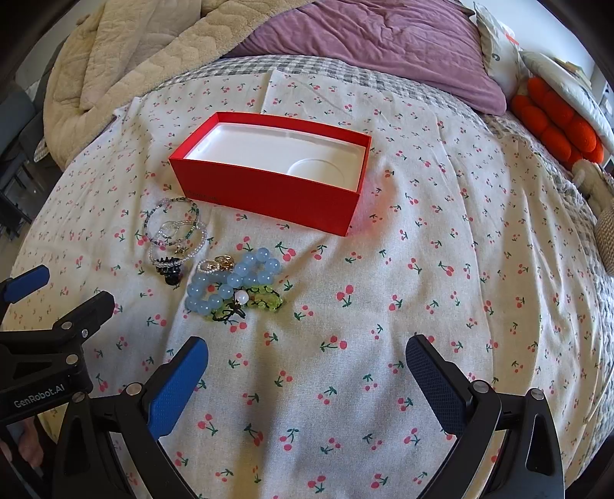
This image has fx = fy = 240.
The red box at x=269, y=192 appears at a camera distance of 7.4 inches.
Comparing pixel x=382, y=204 with the jewelry at x=215, y=265, the object at greater depth is pixel x=382, y=204.
The cherry sheet at x=422, y=269 lies at roughly 7.9 inches from the camera.
Seen from the camera, pixel x=375, y=259 lies at a depth of 7.7 inches.
Between pixel x=212, y=397 and pixel x=181, y=326, the object deeper in the scene is pixel x=181, y=326.
The camera depth at pixel x=121, y=197 is 8.5 inches.
Along the camera's viewing axis, pixel x=497, y=250 is 8.5 inches out.
The camera sees pixel x=128, y=128 at a depth of 12.0 inches.
